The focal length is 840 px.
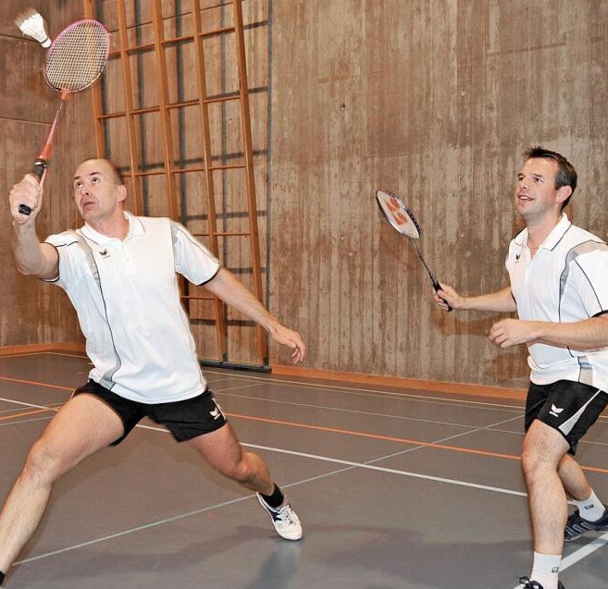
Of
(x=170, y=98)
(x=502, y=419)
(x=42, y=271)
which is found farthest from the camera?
(x=170, y=98)

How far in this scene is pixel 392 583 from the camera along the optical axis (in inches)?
126

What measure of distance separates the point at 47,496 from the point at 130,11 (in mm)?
8923

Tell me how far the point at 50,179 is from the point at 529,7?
6.90 meters

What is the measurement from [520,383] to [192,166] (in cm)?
463

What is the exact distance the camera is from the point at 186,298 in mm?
9977

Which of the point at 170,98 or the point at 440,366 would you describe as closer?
the point at 440,366

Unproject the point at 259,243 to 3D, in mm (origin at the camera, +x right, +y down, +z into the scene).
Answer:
(-499, -571, 9439)

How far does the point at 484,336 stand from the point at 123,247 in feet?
17.5

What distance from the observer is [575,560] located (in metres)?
3.48

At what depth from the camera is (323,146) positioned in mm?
8836

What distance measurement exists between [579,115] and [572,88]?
0.24m

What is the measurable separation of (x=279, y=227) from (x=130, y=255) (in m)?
6.21

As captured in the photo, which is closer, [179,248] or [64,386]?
[179,248]

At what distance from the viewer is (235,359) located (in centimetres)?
972

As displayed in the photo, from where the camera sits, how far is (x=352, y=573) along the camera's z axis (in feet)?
10.8

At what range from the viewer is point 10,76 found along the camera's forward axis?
432 inches

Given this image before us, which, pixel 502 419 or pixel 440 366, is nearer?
pixel 502 419

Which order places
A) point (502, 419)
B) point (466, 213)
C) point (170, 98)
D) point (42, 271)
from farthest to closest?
point (170, 98)
point (466, 213)
point (502, 419)
point (42, 271)

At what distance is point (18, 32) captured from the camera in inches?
437

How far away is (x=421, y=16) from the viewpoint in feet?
26.7

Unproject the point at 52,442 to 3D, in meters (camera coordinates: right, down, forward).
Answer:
(-0.83, 0.49, 2.76)

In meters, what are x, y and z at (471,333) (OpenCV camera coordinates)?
(1.57, 0.36, 7.94)
